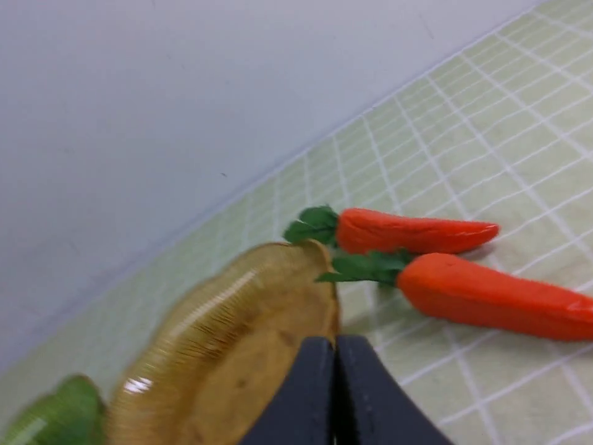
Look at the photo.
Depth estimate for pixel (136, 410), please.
It's about 0.48 m away.
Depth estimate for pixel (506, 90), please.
It's about 0.57 m away.
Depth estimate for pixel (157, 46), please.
It's about 0.73 m away.
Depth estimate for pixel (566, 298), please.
It's about 0.28 m away.
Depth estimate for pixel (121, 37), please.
It's about 0.72 m away.
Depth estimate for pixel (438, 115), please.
It's about 0.62 m away.
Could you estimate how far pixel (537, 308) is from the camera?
I'd estimate 0.29 m.
